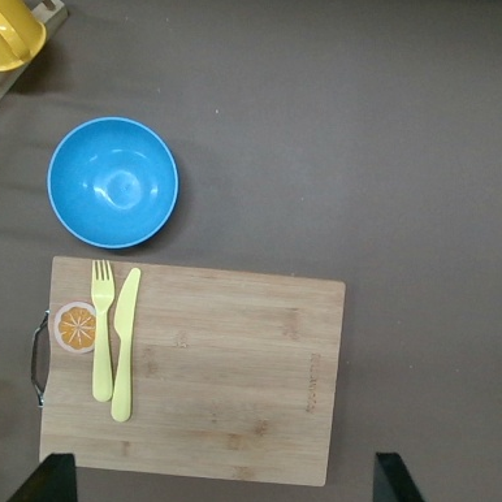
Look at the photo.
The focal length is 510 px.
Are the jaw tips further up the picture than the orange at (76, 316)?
no
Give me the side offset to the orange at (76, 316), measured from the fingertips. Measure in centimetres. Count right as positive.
-19.3
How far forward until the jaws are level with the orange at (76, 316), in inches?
15.6
